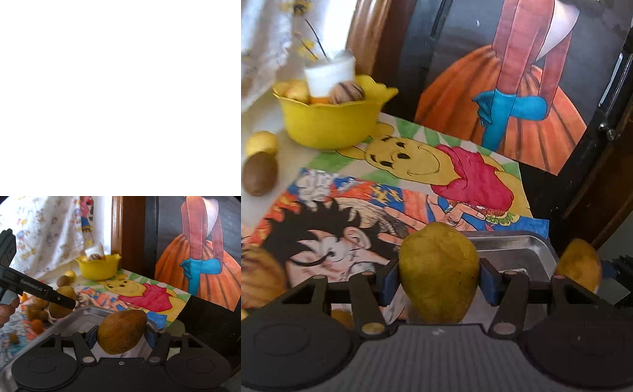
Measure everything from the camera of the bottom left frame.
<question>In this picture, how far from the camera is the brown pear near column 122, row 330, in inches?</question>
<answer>4.1 in</answer>
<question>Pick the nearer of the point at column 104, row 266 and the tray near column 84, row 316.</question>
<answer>the tray near column 84, row 316</answer>
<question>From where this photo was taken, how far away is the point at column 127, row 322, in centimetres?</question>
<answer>10.9 cm</answer>
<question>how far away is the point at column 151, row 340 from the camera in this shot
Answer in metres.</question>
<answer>0.100 m</answer>
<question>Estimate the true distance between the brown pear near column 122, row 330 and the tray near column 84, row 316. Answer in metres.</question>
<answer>0.186 m</answer>
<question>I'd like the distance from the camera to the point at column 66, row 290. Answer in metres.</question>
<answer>0.208 m</answer>
